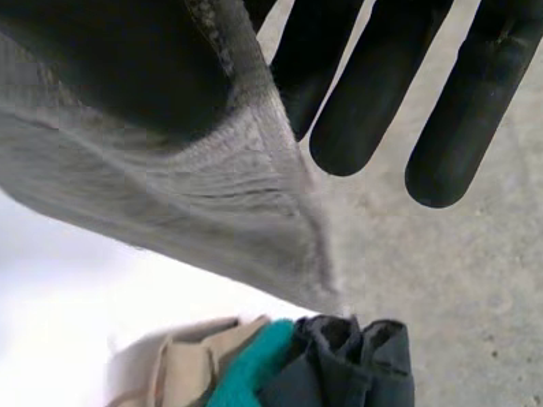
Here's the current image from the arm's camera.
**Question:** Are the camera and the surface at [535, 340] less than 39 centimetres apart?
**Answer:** No

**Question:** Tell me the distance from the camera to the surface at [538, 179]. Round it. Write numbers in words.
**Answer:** Sixty-two centimetres

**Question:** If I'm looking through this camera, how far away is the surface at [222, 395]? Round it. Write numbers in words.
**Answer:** Thirty-two centimetres

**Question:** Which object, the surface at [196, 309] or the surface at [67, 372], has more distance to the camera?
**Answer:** The surface at [196, 309]

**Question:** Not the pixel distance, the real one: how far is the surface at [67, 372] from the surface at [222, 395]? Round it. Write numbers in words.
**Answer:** Eleven centimetres

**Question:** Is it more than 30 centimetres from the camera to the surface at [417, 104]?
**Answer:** Yes

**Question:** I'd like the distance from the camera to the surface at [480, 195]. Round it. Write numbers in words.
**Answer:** Sixty-five centimetres

